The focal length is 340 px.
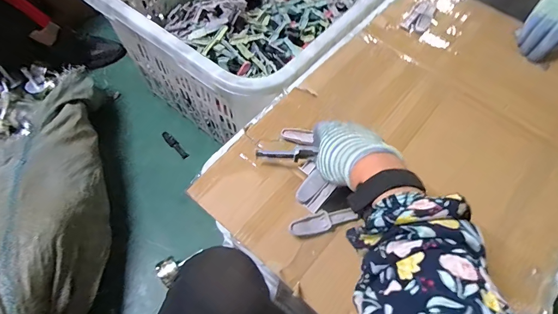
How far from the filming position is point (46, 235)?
617 millimetres

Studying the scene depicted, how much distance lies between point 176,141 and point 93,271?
1.328ft

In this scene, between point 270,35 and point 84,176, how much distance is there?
0.626m

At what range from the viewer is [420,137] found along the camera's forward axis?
52.1cm

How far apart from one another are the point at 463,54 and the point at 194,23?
2.313ft

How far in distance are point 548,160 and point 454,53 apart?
9.38 inches

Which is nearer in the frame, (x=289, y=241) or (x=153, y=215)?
(x=289, y=241)

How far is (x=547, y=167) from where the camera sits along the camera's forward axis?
1.647 feet

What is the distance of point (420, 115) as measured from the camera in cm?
54.3

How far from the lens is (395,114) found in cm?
54.0

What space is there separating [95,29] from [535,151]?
3.924 feet

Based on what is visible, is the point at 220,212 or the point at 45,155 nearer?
the point at 220,212

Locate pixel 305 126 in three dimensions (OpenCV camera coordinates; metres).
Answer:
(0.042, -0.048, 0.528)

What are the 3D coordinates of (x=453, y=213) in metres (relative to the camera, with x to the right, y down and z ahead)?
(0.135, 0.044, 0.264)

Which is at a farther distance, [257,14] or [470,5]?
[257,14]

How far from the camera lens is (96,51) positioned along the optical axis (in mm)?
1086

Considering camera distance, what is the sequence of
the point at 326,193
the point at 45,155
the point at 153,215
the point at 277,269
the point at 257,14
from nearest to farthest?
1. the point at 277,269
2. the point at 326,193
3. the point at 45,155
4. the point at 153,215
5. the point at 257,14

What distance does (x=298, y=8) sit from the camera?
1.089 metres

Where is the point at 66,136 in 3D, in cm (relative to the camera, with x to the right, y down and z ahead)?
(-48.2, -4.6, 77.6)

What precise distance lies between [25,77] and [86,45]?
19.5 cm

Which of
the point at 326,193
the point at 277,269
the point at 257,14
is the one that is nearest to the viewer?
the point at 277,269

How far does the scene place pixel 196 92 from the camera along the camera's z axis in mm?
786

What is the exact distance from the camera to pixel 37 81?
3.279 ft
